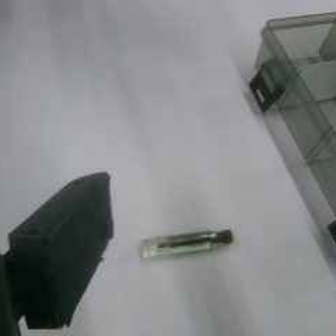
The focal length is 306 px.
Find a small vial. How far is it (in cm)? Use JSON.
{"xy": [185, 245], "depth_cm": 17.4}
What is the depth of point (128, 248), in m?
0.173
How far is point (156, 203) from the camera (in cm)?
18.7
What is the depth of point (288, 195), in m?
0.201
